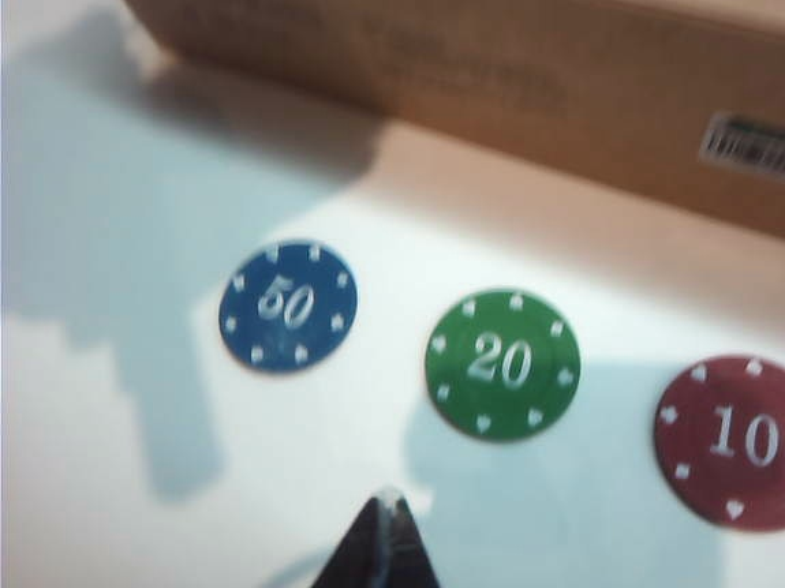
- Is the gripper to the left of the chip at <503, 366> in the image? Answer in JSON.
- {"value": true}
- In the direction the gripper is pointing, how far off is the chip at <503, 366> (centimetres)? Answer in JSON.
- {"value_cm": 5.5}
